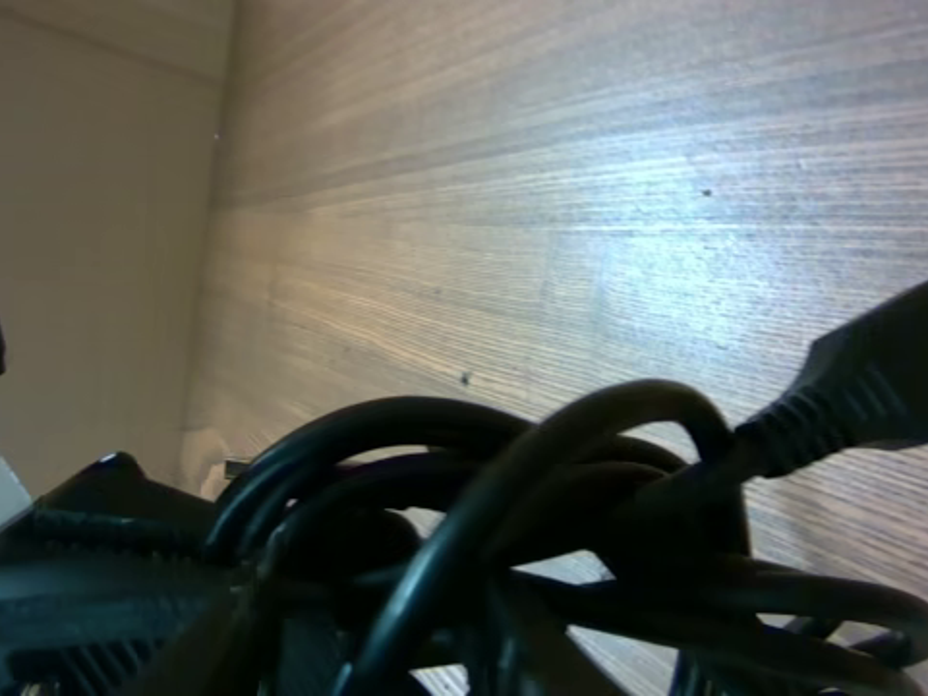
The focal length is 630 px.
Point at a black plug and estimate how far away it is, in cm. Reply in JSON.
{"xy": [901, 374], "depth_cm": 9.7}
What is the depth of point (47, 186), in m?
0.752
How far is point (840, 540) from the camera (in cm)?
21.7
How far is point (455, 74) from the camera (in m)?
0.415
